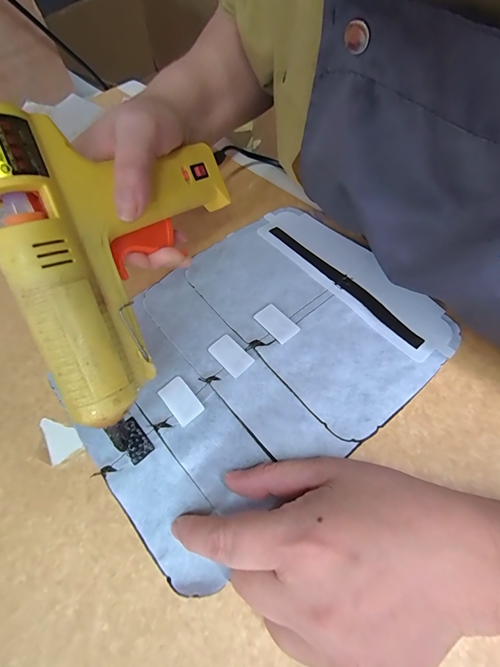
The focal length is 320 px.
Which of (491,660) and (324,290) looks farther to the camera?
(324,290)

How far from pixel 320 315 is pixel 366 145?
0.112 meters

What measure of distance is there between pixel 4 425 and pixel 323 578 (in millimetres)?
226

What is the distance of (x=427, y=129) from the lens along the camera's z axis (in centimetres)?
17.1

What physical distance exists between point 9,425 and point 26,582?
9.8 cm

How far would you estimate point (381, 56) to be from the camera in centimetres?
17.4

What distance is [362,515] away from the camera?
0.138 metres

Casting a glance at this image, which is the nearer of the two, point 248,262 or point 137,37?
point 248,262

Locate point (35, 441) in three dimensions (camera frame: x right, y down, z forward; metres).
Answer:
(-0.146, 0.074, 0.219)

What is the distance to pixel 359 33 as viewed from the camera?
6.88 inches

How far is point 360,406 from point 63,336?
0.589 feet

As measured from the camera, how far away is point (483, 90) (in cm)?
14.0

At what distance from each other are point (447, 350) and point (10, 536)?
0.998 ft

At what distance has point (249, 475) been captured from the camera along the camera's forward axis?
18.3 cm

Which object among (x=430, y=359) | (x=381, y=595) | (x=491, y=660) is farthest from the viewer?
(x=430, y=359)

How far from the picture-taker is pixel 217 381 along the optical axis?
222 millimetres

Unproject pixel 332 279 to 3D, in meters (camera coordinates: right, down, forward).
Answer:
(0.067, -0.044, 0.260)

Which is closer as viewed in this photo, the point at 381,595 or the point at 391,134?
the point at 381,595

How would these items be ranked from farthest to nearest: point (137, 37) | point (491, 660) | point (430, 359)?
point (137, 37), point (430, 359), point (491, 660)

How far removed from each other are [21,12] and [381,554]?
2.397 ft

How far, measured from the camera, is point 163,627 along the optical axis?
0.165 m

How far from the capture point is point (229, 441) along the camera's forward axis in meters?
0.207

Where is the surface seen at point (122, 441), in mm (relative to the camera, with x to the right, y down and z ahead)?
(-77, 66, 195)
